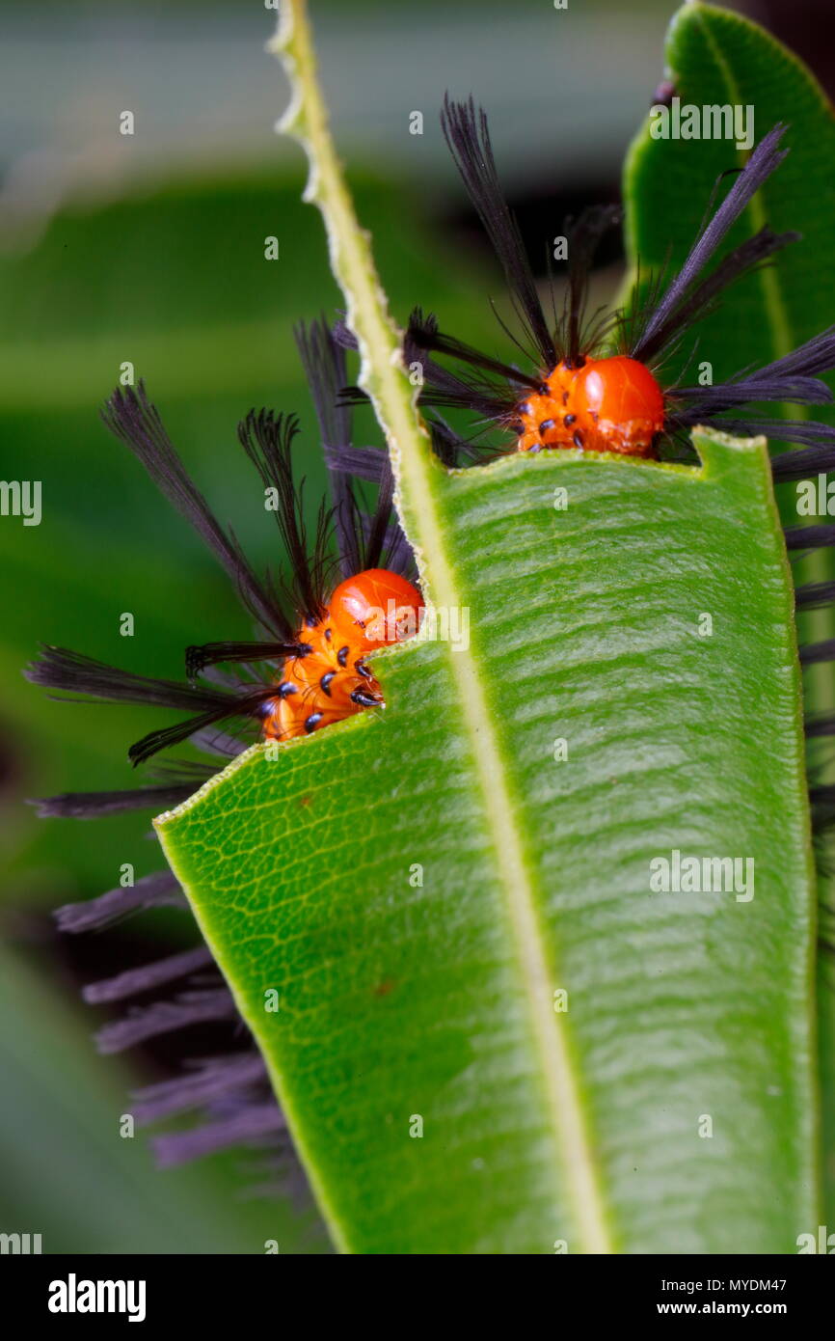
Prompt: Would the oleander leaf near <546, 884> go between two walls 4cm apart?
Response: Yes.

